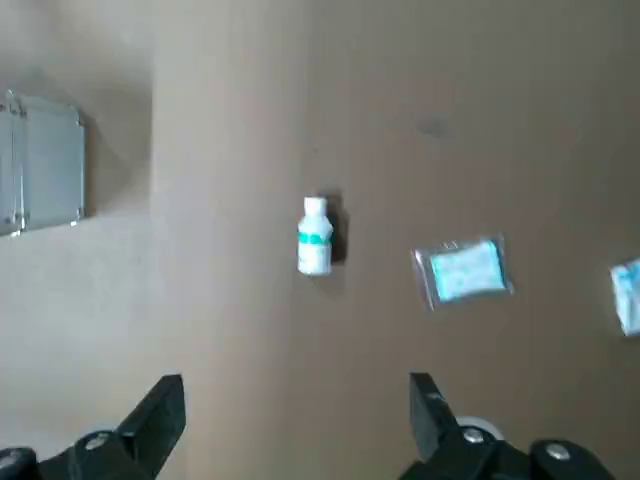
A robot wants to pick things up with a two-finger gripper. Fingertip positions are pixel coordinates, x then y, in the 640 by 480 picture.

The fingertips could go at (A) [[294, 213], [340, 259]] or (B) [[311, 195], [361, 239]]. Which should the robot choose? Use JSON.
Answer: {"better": "A", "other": "slips"}

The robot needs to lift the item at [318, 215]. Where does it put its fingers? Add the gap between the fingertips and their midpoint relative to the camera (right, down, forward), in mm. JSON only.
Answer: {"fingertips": [[292, 233], [340, 234]], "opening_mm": 65, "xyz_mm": [-7, -10, 527]}

